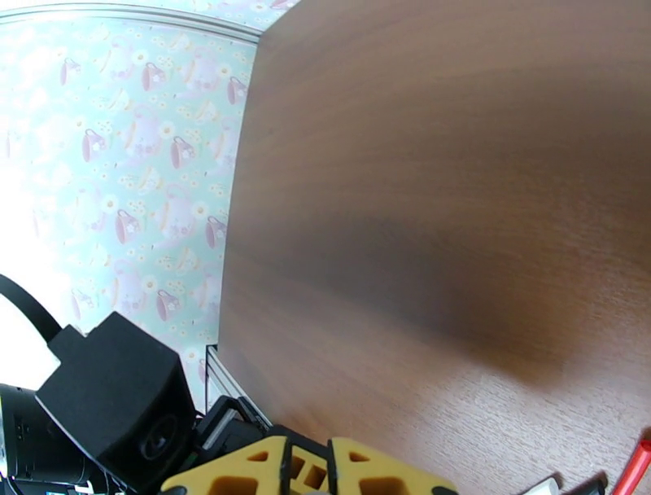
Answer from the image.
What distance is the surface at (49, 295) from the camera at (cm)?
roughly 52.6 cm
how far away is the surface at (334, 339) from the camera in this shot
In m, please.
roughly 0.358 m
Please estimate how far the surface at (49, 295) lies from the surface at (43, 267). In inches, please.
roughly 2.3 in
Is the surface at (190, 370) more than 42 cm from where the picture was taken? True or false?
true
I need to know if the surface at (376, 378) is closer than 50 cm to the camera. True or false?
true
